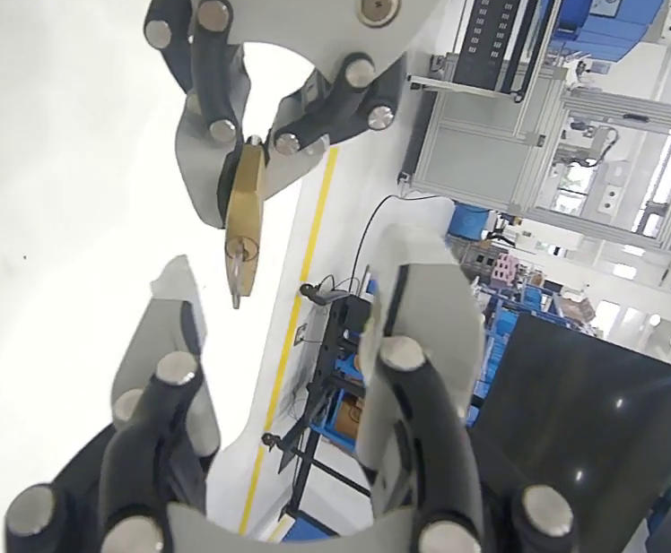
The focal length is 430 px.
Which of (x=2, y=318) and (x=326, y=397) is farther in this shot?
(x=326, y=397)

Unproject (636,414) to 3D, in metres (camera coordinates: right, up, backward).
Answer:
(1.278, -0.582, -1.964)

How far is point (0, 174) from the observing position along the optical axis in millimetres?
207

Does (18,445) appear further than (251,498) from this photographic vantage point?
No

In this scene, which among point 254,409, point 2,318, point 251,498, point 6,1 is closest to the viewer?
point 6,1

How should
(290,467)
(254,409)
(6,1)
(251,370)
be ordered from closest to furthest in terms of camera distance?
(6,1) → (251,370) → (254,409) → (290,467)

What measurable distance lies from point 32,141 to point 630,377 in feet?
7.518

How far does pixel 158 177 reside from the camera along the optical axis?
0.312 meters

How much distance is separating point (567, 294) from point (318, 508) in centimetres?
389.5

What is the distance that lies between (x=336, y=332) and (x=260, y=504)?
57.20 inches

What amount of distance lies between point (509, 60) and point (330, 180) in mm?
1224

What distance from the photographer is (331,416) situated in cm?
309.1

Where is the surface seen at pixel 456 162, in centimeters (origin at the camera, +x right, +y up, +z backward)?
(85.8, 82.5, -314.5)

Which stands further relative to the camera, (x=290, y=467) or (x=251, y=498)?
(x=290, y=467)

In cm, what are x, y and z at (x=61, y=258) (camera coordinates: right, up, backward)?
(-18.1, 1.2, -25.9)

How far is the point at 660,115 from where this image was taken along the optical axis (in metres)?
2.621

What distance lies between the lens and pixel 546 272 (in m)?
5.503

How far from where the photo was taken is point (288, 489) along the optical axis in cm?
345.1

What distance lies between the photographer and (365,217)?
9.622 ft

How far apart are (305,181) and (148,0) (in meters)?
1.727

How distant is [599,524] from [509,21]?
8.423 ft

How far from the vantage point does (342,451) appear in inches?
125.98

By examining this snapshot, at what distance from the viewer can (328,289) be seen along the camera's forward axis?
2.722 metres
